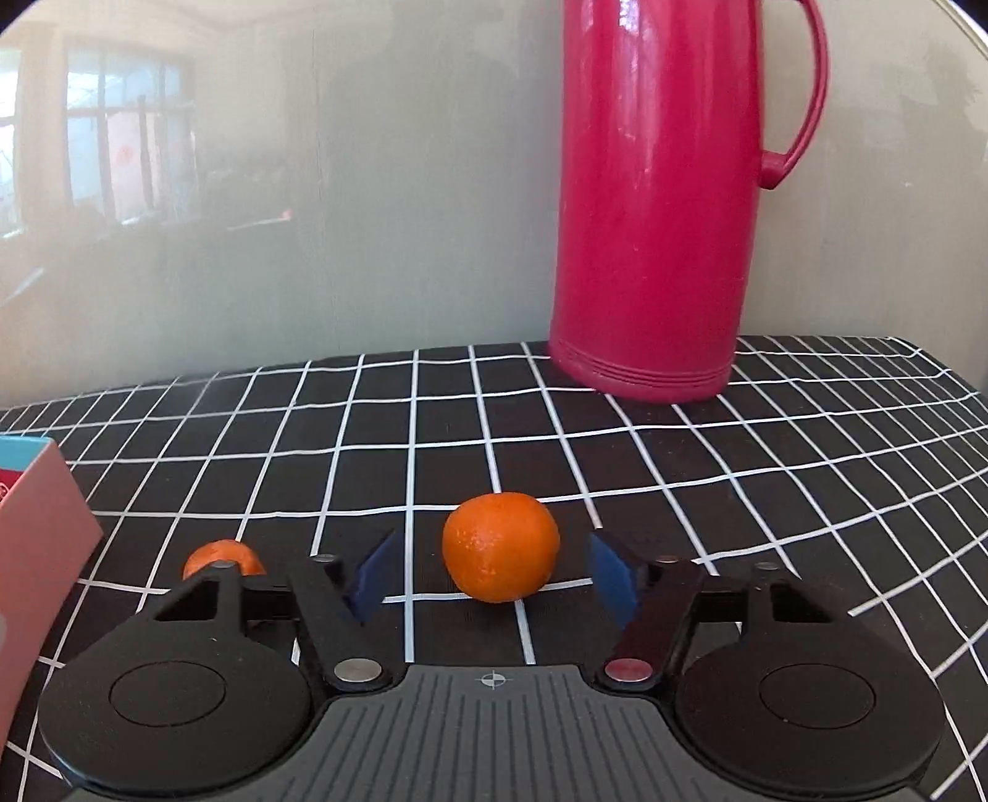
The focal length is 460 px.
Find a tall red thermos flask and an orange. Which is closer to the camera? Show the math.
Tall red thermos flask: at (667, 165), depth: about 20.6 cm
Orange: at (499, 538), depth: about 13.8 cm
Comparison: 13.8 < 20.6
Answer: orange
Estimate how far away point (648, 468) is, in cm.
21.6
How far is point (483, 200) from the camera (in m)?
0.308
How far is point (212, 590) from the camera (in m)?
0.080
